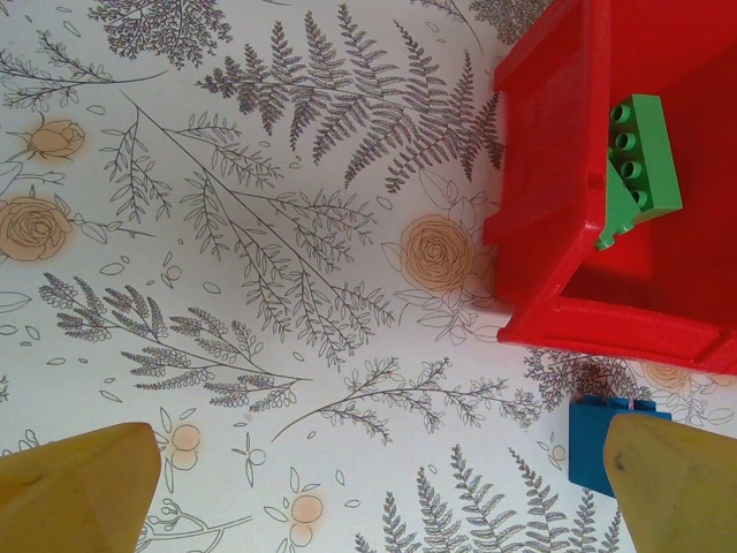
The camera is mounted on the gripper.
### How far forward must the end effector still travel before its fingertips draw level with the green brick near (638,131) in cm?
About 17.3 cm, forward only.

### Does the blue lego lie left or right of the jaws?
Pretty sure it's right.

### State the lateral offset of the green brick near (638,131) with respect to the gripper tips. Use cm.
Something like 13.6 cm to the right.

### What is the forward (approach-axis) distance from the jaw tips to the blue lego in cm?
9.4 cm more.

